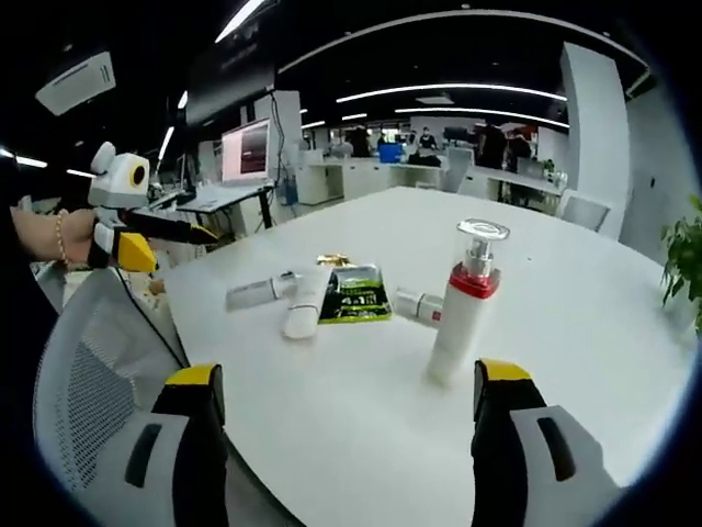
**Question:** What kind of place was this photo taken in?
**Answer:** It was taken in an office with desks, chairs and long ceiling lights.

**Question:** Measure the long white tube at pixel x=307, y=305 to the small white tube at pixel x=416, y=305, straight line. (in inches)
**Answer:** 5.8 in.

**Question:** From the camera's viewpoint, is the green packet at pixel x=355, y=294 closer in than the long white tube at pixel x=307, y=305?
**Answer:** No.

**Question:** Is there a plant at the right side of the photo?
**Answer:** Yes, a green leafy one.

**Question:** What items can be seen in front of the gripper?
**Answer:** There is a white bottle with a red collar, a few small white tubes, and a black and green packet.

